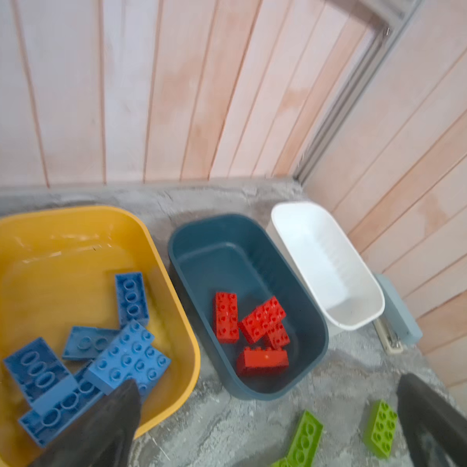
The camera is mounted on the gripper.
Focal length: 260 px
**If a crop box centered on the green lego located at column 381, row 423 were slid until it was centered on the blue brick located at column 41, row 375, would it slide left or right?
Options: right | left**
left

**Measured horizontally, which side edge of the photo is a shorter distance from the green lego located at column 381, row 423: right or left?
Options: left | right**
right

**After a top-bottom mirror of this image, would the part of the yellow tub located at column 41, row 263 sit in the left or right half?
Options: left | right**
left

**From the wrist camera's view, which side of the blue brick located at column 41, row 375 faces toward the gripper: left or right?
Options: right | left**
right

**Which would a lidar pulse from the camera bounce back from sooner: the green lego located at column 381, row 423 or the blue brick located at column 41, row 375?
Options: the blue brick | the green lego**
the blue brick

